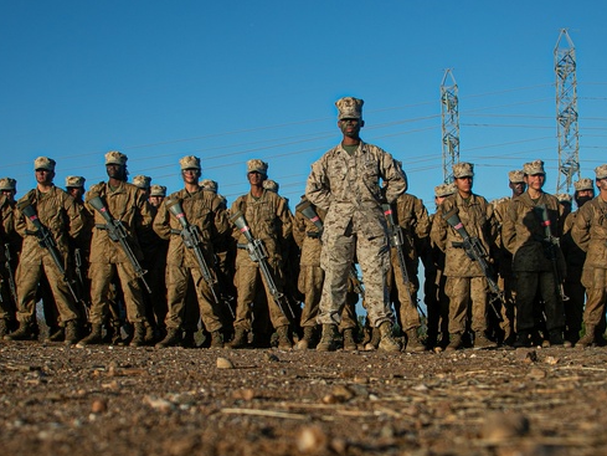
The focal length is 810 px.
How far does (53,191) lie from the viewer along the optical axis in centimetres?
1190

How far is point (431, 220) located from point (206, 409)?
27.1 ft

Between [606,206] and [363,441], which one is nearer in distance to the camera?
[363,441]

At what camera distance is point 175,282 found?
1125 cm

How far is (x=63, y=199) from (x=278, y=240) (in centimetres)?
311

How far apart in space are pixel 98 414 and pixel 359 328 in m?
7.03

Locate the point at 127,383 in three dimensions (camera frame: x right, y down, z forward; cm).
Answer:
(-111, 98, 521)

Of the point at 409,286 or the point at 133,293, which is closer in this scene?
the point at 409,286

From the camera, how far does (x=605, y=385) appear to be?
4469mm

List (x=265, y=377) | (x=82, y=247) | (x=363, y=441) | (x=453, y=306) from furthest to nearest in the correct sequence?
(x=82, y=247)
(x=453, y=306)
(x=265, y=377)
(x=363, y=441)

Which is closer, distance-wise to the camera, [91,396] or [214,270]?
[91,396]

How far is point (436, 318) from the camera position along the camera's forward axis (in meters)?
12.2

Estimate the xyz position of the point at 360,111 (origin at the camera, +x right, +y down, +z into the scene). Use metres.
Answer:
(0.61, -1.23, 8.54)

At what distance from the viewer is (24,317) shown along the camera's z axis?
11.7 metres

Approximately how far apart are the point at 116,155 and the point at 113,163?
0.13 meters

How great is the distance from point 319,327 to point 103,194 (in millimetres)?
3684

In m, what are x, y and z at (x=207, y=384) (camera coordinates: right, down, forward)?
(-0.59, 0.97, 5.06)

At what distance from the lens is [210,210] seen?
38.7 feet

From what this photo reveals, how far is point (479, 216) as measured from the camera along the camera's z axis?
11.2 m

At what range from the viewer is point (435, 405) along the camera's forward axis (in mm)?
3965

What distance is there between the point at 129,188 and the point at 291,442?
9.31m

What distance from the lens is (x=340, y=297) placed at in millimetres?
8529

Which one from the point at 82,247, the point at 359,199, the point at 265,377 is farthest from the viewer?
the point at 82,247
